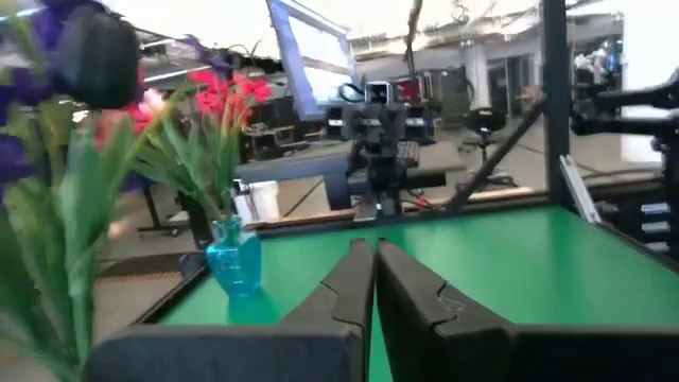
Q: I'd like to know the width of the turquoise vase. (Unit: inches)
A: approximately 3.4 inches
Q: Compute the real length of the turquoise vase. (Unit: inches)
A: approximately 5.2 inches
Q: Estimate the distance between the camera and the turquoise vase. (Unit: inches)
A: approximately 20.8 inches
